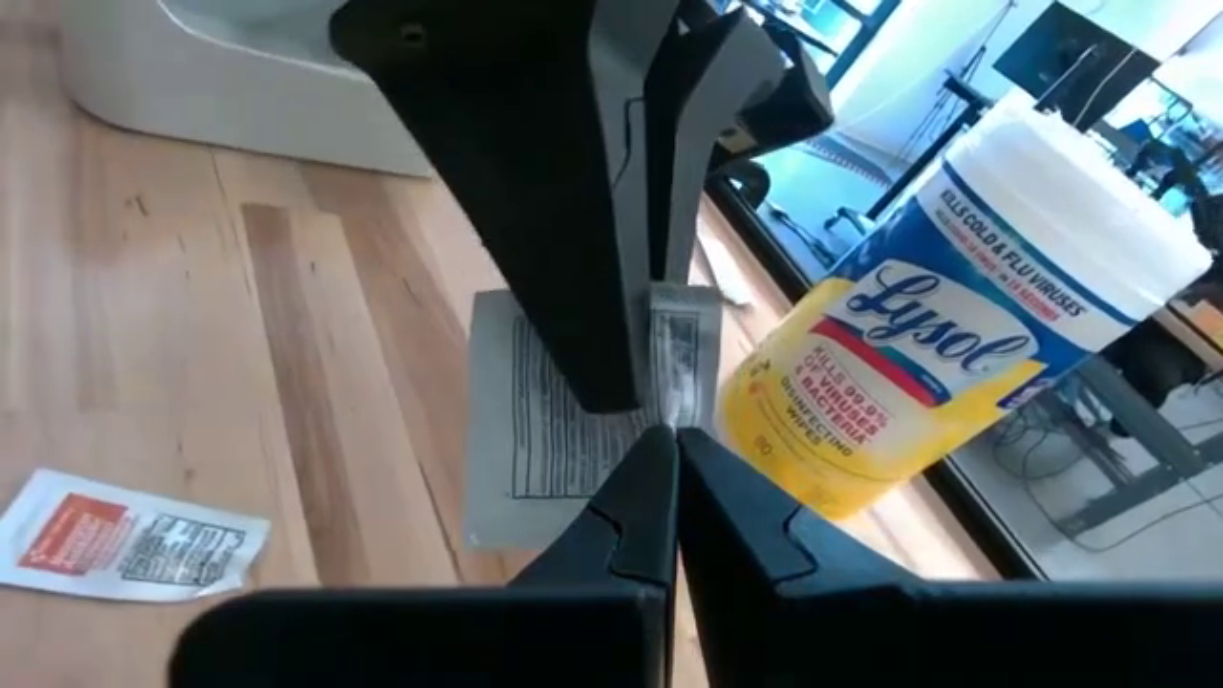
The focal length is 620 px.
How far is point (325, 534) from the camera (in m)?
0.207
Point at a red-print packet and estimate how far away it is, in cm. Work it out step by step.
Pixel: (132, 536)
Endpoints: (122, 600), (141, 492)
Size in pixels = sqrt((141 - 122)^2 + (600 - 492)^2) = 110 px
Physical size ≈ 3.1 cm
Depth = focal length * physical size / size in pixels = 620 * 3.1 / 110 = 17.5 cm
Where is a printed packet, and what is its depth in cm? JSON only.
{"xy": [545, 450], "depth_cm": 11.3}
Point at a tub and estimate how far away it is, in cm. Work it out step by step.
Pixel: (958, 327)
Endpoints: (869, 236), (1018, 406)
Size in pixels = sqrt((1018 - 869)^2 + (406 - 236)^2) = 226 px
Physical size ≈ 9.9 cm
Depth = focal length * physical size / size in pixels = 620 * 9.9 / 226 = 27.2 cm
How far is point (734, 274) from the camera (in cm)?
50.8
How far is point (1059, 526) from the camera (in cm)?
272.7
